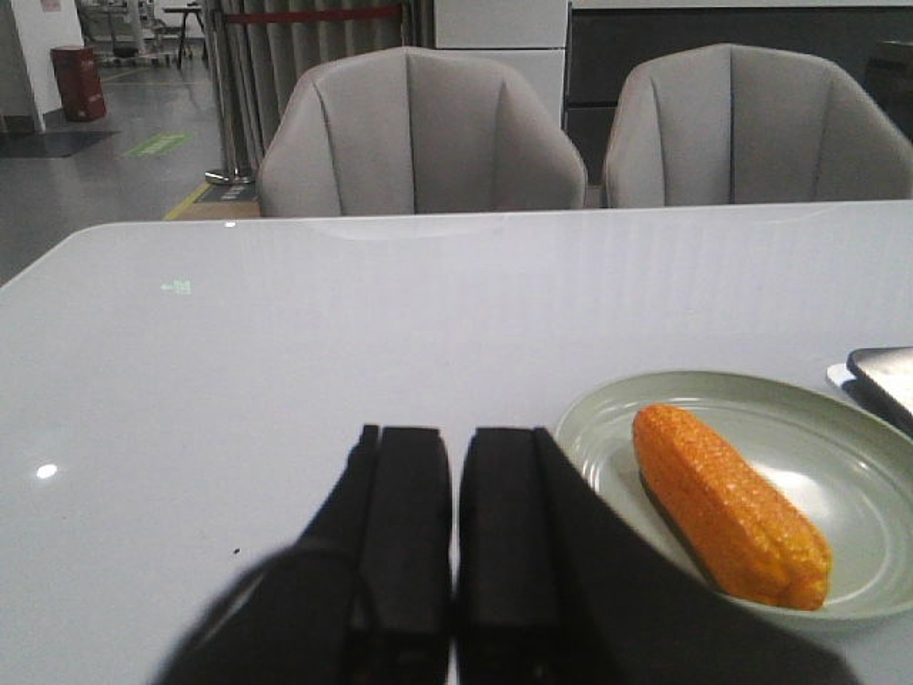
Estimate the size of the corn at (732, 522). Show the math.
Physical span ≈ 12.0 cm
Opposite edges: (633, 423), (817, 607)
Span in pixels = √((817 - 633)² + (607 - 423)²) = 260 px
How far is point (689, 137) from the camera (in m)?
1.149
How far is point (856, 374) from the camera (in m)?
0.434
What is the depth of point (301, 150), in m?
1.026
